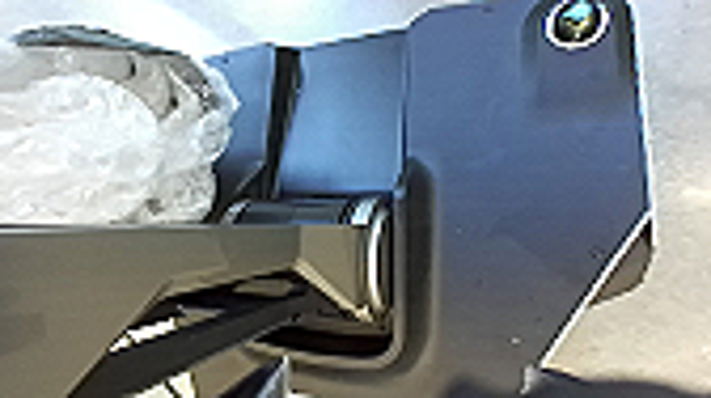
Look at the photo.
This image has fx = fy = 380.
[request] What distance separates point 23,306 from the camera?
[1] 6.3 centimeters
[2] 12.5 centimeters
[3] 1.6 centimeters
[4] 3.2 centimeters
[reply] [2]
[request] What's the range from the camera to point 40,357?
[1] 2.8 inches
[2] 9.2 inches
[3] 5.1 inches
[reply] [3]
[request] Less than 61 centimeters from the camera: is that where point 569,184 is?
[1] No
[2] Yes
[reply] [2]
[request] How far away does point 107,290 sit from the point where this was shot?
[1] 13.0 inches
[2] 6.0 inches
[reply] [2]
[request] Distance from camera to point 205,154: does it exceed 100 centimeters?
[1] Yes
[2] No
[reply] [2]
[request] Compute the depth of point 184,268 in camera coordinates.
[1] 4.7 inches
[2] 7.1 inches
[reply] [2]
